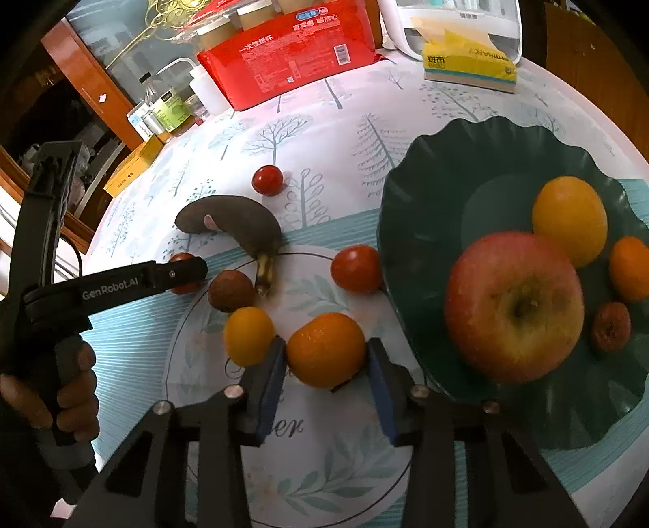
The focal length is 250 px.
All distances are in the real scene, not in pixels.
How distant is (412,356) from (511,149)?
184 mm

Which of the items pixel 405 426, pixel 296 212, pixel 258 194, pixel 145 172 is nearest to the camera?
pixel 405 426

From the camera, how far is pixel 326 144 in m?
0.225

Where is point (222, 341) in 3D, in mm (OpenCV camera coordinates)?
(-75, 45, 164)

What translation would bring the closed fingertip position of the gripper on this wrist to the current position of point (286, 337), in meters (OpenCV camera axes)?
(-0.026, -0.001, 0.022)

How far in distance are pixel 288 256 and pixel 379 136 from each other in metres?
0.150

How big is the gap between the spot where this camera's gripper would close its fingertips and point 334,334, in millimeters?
25

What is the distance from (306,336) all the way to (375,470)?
0.276 feet

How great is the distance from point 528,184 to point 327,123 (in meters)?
0.219

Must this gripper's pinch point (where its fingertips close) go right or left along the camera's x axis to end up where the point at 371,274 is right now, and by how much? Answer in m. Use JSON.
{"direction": "right", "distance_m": 0.024}

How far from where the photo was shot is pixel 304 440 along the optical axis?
120 millimetres

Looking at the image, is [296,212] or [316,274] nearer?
[316,274]

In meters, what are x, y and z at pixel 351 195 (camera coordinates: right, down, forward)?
(0.021, -0.065, 0.184)

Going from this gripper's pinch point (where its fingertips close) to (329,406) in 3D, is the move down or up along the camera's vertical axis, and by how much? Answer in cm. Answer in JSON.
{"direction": "down", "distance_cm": 3.4}

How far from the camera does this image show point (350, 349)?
0.350 feet

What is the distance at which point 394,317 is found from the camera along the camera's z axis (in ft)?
0.445

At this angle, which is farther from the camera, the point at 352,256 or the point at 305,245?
the point at 305,245

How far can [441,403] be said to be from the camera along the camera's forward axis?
0.069m

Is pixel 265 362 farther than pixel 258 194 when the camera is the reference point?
No

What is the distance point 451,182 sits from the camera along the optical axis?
0.490ft

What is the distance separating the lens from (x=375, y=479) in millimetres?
99

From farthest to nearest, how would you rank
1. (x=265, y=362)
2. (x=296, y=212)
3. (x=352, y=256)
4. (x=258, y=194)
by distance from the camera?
(x=258, y=194) > (x=296, y=212) > (x=352, y=256) > (x=265, y=362)

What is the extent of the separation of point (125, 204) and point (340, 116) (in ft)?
1.547

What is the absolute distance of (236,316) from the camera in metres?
0.136

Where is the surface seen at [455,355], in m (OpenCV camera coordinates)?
(0.058, 0.034, 0.097)

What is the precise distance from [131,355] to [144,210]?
251 mm

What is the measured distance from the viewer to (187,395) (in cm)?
15.3
